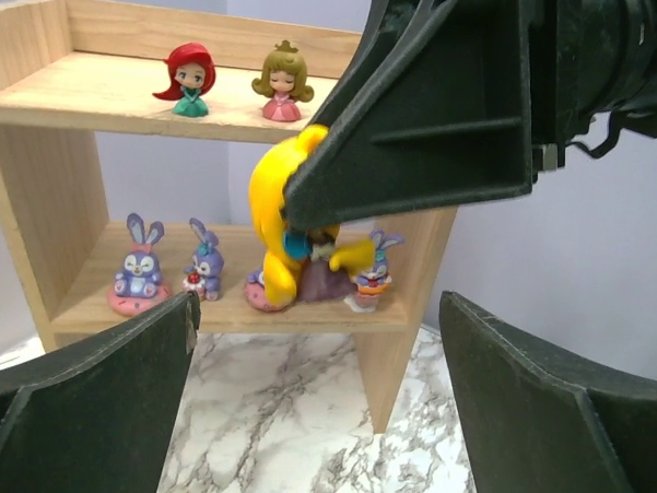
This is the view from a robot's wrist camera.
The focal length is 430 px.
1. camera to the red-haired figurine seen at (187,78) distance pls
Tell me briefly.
Approximately 32.1 cm.
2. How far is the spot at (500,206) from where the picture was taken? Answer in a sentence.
The depth is 68.1 cm.
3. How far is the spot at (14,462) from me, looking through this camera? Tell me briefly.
Somewhere near 6.6 cm.
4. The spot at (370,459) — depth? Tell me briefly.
Roughly 57.0 cm.
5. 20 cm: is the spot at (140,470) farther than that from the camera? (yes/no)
No
